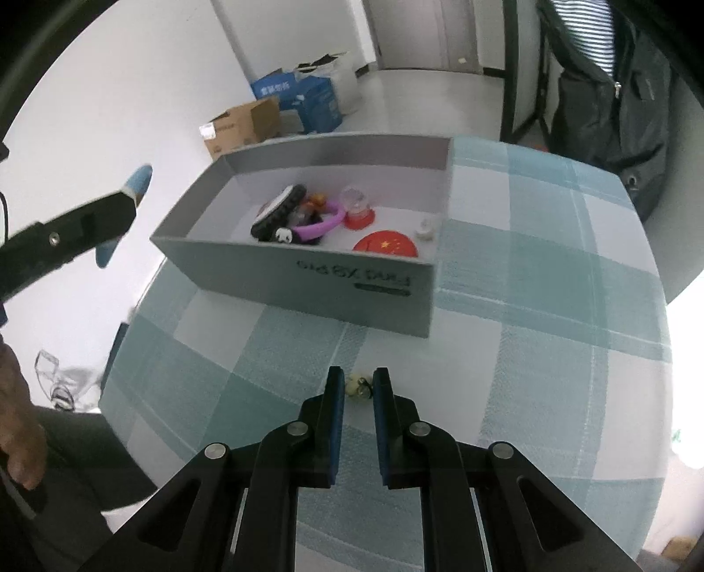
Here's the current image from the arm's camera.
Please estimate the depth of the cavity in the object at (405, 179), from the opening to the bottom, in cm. 6
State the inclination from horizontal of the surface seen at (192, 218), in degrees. 89
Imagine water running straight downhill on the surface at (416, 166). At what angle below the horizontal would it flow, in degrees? 86
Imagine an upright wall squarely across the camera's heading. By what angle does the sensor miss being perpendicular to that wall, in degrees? 35
